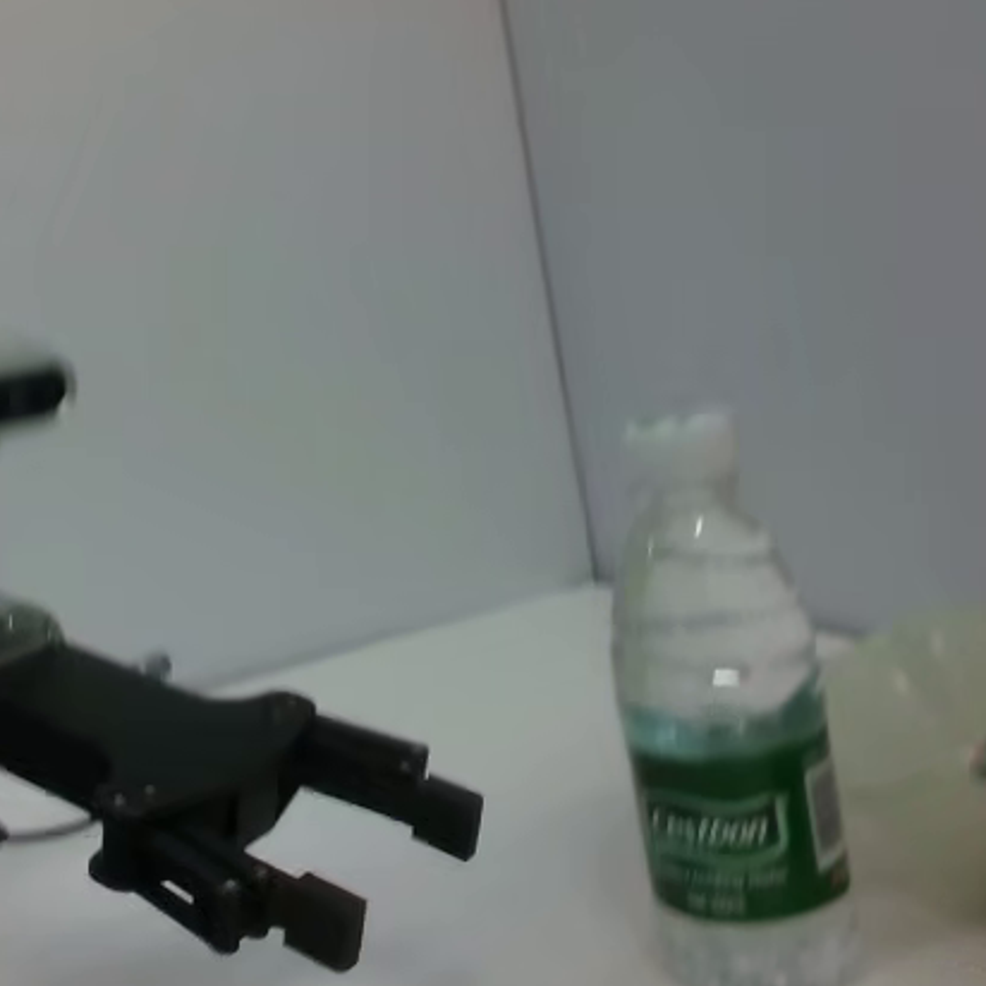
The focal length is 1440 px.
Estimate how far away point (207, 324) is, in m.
0.87
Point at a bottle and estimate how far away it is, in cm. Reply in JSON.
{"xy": [723, 771], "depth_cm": 41.7}
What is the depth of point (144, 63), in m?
0.83
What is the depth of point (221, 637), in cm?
89.9
